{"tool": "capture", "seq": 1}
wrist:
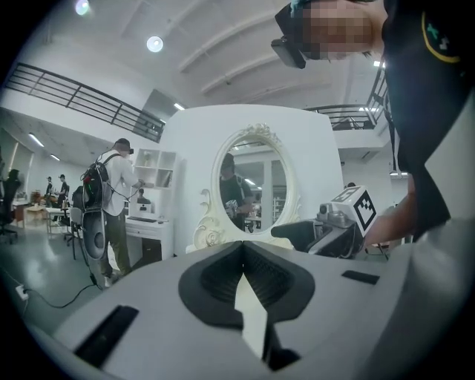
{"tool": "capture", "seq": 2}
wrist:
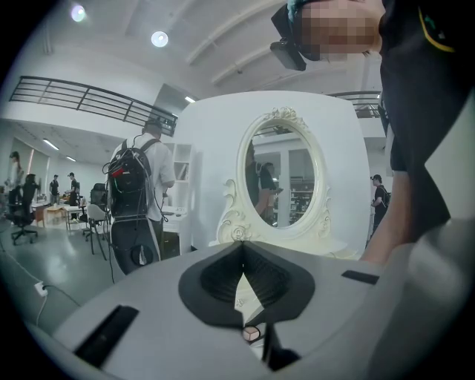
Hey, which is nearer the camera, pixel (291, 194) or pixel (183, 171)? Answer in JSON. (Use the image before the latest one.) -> {"estimate": "pixel (291, 194)"}
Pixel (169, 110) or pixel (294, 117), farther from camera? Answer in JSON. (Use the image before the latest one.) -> {"estimate": "pixel (169, 110)"}
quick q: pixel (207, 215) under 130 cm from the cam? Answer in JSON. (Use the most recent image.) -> {"estimate": false}
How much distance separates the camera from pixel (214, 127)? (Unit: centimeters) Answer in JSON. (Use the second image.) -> {"estimate_cm": 203.6}
